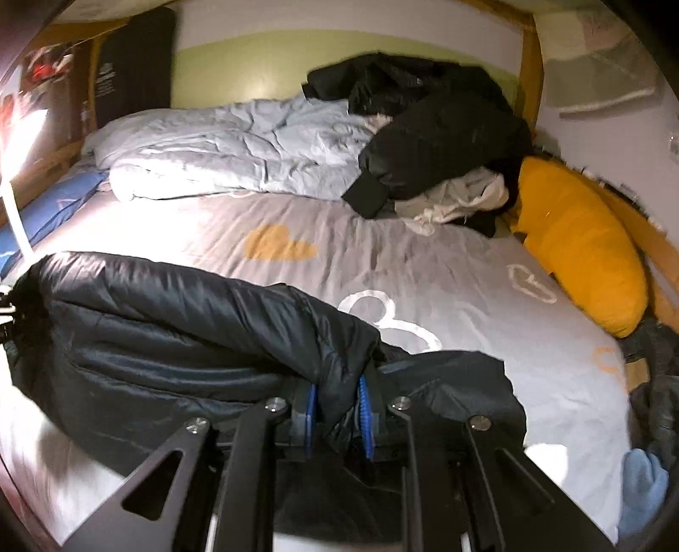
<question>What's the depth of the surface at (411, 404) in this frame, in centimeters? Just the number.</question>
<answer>7.4</answer>
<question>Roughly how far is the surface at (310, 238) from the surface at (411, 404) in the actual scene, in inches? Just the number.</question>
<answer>17.0</answer>
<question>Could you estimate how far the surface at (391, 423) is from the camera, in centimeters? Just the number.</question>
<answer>6.9</answer>
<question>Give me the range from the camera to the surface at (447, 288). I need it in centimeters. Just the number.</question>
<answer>39.4</answer>
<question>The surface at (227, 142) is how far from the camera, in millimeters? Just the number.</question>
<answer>725</answer>
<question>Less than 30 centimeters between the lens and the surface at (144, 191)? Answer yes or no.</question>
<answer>no</answer>
